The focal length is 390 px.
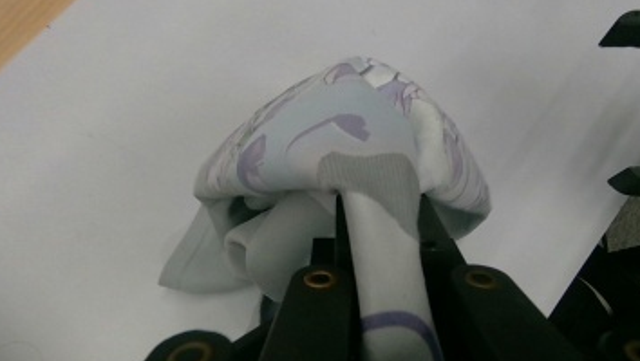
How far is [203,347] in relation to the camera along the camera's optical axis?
0.201 feet

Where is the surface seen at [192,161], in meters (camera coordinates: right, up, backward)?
(-0.108, 0.016, -0.339)

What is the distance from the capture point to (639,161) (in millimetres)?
347

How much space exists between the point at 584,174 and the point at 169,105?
1.231ft

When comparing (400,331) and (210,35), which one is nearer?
(400,331)

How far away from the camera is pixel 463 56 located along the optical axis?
1.189 ft

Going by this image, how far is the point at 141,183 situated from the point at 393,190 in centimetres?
30.2

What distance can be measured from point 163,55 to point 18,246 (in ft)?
0.647

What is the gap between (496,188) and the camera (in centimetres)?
34.0

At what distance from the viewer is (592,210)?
338 mm

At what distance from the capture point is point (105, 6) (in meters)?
0.362

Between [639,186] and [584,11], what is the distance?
0.253 m

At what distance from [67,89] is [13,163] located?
0.075 metres

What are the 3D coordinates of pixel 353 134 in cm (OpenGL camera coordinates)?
(0.7, 1.0, -8.7)

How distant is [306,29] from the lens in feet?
1.192

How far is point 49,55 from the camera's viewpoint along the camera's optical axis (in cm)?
35.2

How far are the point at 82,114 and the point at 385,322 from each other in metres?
0.359

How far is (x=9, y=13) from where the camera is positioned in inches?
14.44

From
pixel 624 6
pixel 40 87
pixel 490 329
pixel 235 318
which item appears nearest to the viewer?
pixel 490 329

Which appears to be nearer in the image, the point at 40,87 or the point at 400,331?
the point at 400,331

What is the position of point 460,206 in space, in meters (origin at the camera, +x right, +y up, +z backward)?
(0.048, -0.009, -0.131)

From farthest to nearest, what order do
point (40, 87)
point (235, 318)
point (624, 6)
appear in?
point (624, 6) > point (40, 87) > point (235, 318)

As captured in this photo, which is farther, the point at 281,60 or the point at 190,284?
the point at 281,60
